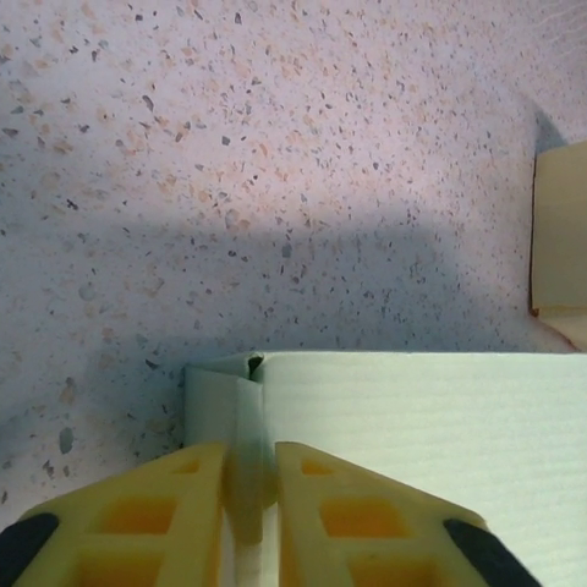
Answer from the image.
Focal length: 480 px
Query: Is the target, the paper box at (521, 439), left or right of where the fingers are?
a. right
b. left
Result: a. right
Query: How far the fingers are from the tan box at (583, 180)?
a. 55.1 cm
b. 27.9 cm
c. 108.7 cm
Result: b. 27.9 cm
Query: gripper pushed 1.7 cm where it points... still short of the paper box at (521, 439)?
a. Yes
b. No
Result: a. Yes
